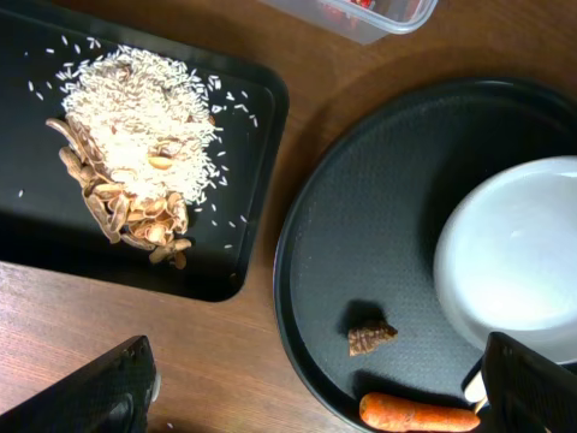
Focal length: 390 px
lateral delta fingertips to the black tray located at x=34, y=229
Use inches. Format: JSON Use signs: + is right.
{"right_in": -9.4}
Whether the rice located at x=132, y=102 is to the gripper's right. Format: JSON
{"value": false}
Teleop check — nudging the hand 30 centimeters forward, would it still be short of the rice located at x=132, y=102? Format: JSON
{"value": false}
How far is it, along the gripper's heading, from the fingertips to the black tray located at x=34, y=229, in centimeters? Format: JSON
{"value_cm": 21.1}
